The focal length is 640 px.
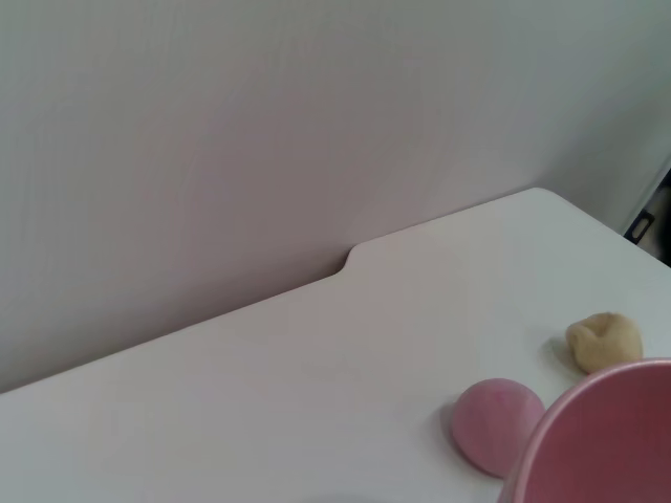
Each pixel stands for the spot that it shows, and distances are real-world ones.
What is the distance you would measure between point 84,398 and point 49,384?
0.02m

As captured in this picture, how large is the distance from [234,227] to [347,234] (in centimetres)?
14.4

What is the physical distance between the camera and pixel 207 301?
474mm

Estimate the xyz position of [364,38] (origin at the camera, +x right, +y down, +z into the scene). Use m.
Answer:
(0.023, -0.141, 0.418)

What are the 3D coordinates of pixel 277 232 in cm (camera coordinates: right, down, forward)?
(-3.9, -1.7, 48.4)

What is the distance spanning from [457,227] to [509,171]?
0.393ft

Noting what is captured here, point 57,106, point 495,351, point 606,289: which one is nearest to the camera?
point 57,106

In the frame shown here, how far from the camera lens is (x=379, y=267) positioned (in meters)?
0.57

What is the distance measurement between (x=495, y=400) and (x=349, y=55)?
0.24 metres

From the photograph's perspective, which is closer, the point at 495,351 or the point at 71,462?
the point at 71,462

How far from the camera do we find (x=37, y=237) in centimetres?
33.5

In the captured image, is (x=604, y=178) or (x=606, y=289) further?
(x=604, y=178)

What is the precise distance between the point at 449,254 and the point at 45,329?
377 mm

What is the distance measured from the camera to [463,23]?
0.49 meters

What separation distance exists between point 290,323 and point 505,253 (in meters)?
0.29

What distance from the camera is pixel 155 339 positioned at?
1.373ft

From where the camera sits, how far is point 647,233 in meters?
2.35

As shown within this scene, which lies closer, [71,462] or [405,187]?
[71,462]

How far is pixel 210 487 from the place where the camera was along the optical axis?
0.34m

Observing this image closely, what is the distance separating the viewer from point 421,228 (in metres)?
0.65

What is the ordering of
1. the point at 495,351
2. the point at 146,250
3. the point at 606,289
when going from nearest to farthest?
the point at 146,250 < the point at 495,351 < the point at 606,289

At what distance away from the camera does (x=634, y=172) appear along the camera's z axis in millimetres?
1183

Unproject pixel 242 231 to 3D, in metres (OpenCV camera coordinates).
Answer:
(-0.061, -0.016, 0.452)
